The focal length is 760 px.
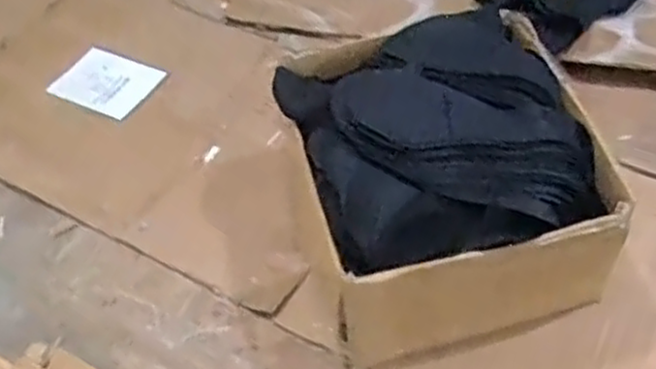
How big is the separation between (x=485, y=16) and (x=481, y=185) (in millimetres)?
228

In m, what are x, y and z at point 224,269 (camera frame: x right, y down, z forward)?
(-0.113, 0.093, 0.835)

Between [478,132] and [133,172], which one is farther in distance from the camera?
[133,172]

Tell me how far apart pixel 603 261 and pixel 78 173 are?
615 mm

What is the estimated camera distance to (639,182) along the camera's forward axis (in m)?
0.862

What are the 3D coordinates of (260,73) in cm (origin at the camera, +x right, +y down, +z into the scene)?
(-9.1, -15.0, 102.5)

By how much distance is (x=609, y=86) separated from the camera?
0.925 metres

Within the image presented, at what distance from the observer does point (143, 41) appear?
1.102 m

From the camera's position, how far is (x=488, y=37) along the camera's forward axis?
0.756 m

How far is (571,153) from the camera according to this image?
0.667 meters

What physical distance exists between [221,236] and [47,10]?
580 millimetres

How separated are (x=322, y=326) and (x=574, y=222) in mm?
280

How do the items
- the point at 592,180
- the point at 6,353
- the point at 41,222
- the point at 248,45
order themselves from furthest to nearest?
the point at 248,45
the point at 41,222
the point at 6,353
the point at 592,180

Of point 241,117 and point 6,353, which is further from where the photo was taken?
point 241,117

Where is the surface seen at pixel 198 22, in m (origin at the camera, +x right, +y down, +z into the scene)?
(-0.192, -0.239, 1.128)

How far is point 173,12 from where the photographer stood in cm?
114.6

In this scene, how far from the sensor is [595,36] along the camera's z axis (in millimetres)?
992

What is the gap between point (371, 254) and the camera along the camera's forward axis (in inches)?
24.87

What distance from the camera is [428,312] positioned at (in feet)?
2.251

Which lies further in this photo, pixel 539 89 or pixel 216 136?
pixel 216 136

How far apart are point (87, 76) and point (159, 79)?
0.116 meters

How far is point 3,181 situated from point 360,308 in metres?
0.528

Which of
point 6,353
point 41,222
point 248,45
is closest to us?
point 6,353
